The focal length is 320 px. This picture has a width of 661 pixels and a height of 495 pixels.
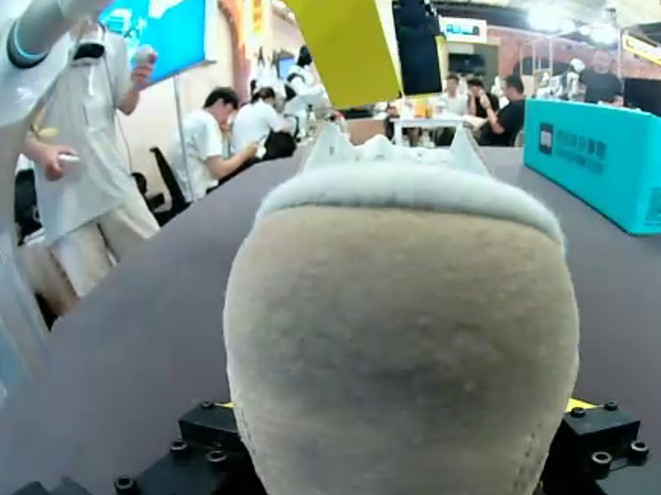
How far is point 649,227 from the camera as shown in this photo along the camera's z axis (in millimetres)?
223

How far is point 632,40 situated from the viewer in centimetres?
271.0

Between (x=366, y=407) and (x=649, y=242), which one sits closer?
(x=366, y=407)

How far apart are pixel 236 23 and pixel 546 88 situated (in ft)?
14.983

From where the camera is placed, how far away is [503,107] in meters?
2.418

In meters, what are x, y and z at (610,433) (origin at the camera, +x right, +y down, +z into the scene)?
(0.065, 0.046, 0.046)

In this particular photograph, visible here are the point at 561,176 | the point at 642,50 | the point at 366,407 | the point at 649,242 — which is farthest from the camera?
the point at 642,50

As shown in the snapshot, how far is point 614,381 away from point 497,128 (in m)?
2.978

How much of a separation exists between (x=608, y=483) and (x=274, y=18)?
19.683ft

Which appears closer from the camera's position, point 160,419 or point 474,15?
point 160,419

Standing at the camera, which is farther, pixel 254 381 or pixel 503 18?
pixel 503 18

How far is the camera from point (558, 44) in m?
3.671

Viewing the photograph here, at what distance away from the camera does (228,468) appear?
6.2 centimetres

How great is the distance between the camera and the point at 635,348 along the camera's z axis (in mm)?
118

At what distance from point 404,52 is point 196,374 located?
0.223 meters

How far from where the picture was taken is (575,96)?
3.054 meters

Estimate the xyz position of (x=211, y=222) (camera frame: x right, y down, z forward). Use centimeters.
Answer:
(-17.8, -3.8, 45.3)

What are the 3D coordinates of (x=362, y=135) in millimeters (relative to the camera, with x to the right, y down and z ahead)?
(228, -916, 2515)

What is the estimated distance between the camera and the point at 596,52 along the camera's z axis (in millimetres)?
3297

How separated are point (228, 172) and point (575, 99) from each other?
4.305 meters

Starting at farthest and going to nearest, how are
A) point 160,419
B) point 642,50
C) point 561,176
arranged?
point 642,50
point 561,176
point 160,419

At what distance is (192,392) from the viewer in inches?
6.48
